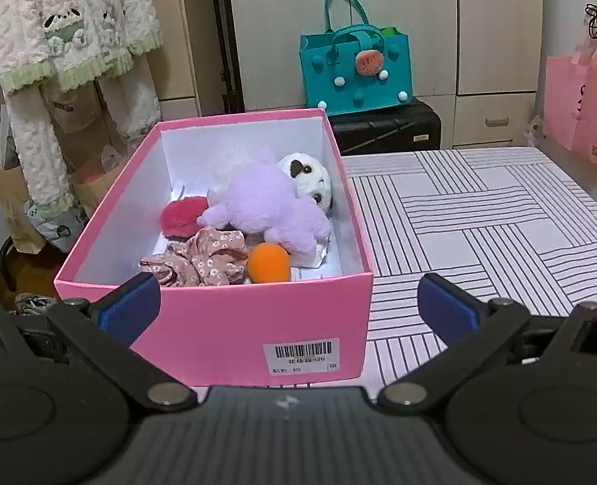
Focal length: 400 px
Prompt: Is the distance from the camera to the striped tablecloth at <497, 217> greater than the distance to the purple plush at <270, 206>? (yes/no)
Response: yes

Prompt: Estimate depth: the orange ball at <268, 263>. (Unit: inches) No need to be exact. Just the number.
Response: 14

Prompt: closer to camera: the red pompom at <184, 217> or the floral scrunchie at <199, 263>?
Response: floral scrunchie

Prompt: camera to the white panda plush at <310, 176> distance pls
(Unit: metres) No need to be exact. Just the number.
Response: 0.41

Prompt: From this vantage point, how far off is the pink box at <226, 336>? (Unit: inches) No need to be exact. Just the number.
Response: 10

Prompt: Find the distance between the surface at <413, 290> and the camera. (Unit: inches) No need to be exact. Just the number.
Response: 14

